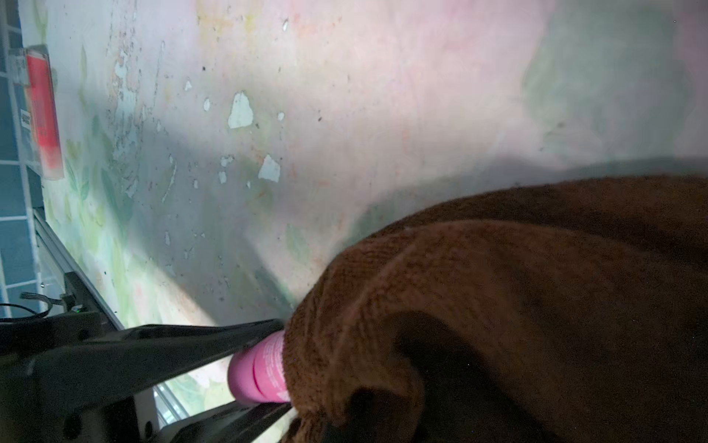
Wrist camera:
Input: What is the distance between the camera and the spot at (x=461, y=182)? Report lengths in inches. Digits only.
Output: 3.4
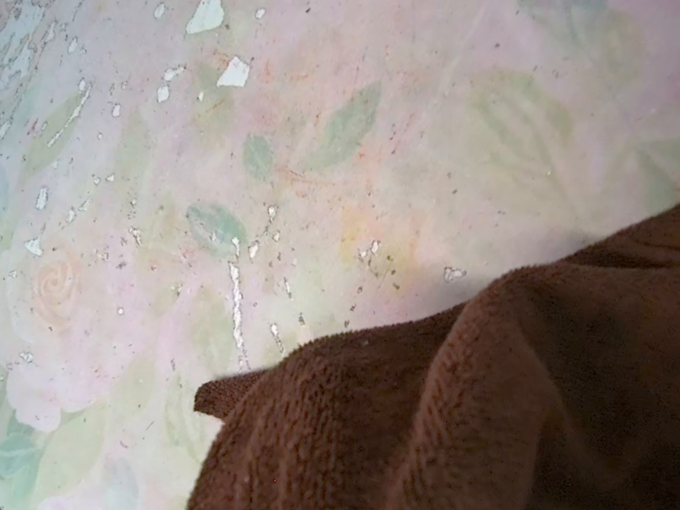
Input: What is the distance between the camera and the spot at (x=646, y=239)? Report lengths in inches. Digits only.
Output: 4.9
